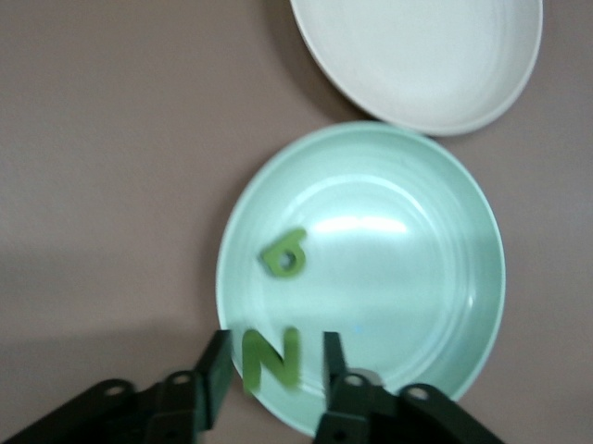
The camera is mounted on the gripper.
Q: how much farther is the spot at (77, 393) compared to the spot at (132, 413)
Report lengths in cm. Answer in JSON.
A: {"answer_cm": 9.4}
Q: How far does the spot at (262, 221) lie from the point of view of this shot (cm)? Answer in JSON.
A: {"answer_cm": 22.0}
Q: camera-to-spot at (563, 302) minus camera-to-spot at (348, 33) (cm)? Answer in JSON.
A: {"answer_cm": 5.4}
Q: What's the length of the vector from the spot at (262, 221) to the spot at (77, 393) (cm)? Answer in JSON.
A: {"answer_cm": 14.3}
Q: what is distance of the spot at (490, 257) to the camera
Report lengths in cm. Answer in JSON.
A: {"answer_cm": 25.5}
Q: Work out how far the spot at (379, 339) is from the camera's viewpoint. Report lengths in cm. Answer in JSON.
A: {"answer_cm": 24.9}
